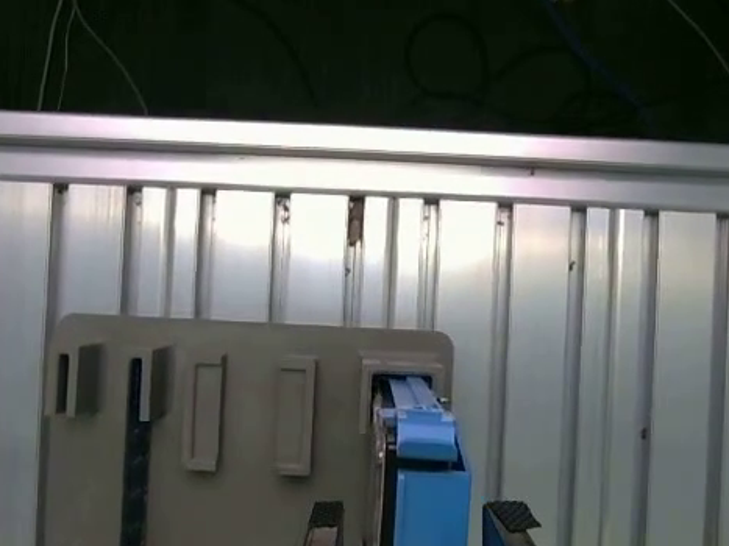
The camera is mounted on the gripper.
Query: Compared with point column 17, row 200, is point column 412, row 92 farther from the camera? (yes/no)
Result: yes
Query: Checking: how far is point column 597, row 381 from my camera right now?
Result: 13 in
Query: I'd like the distance from the camera to point column 72, row 226.
Result: 13 in
